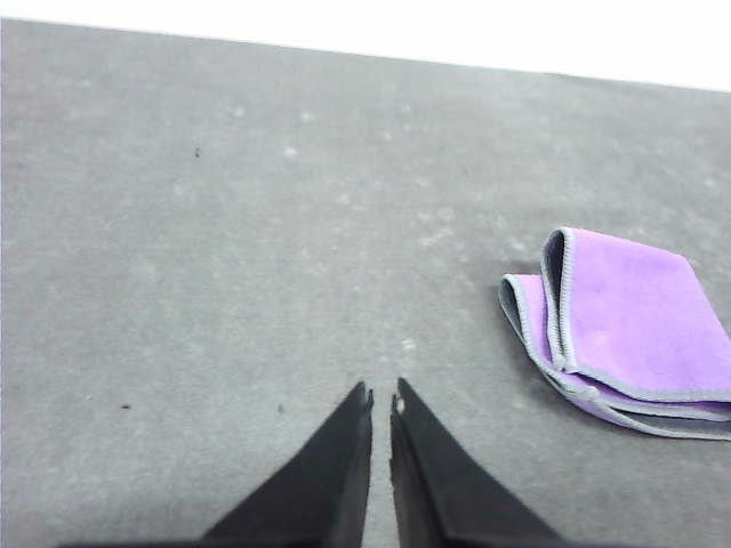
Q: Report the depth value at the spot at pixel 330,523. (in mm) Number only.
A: 71
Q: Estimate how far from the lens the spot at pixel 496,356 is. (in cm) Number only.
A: 31.7
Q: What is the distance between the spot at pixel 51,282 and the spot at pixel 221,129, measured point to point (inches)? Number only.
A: 8.8
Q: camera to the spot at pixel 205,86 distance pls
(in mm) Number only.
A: 539
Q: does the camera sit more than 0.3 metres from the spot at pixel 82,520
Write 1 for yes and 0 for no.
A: 0
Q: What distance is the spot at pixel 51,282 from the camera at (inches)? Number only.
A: 12.1
